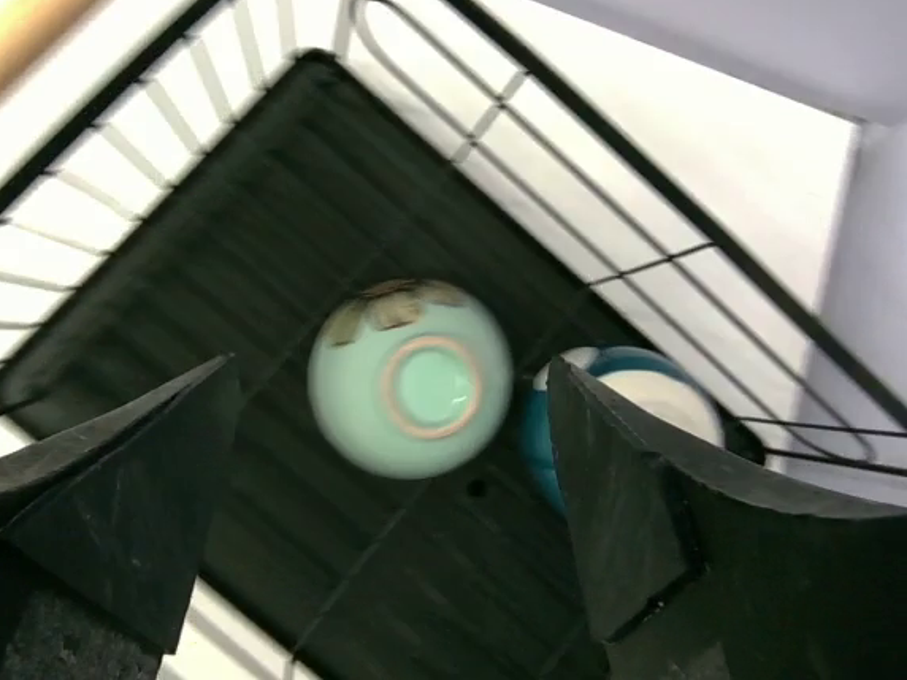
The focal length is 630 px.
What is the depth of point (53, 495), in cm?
7.6
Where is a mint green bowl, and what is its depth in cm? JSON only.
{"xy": [408, 366], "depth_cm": 32.1}
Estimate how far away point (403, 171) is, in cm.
41.2
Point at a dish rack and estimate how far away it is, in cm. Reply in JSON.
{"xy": [338, 173], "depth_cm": 40.4}
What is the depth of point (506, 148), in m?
0.43
